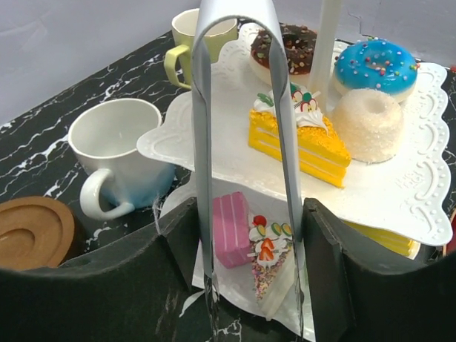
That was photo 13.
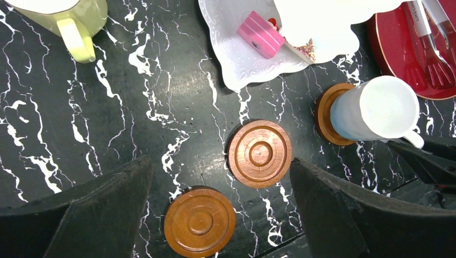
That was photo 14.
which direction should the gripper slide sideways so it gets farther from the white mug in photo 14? left
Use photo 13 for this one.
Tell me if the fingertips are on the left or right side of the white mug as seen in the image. right
